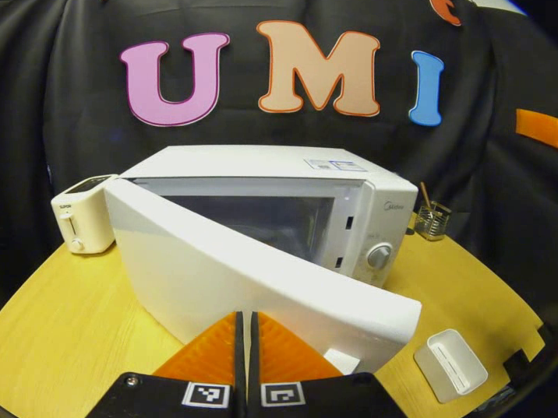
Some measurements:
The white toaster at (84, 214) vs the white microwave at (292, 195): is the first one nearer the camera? no
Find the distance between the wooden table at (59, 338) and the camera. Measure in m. about 0.218 meters
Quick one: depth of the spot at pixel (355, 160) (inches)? about 14.9 inches
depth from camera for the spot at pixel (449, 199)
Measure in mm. about 761 millimeters
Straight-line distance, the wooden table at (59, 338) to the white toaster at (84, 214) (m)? about 0.300 meters
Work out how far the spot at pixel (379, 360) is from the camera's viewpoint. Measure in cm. about 11.2 centimeters
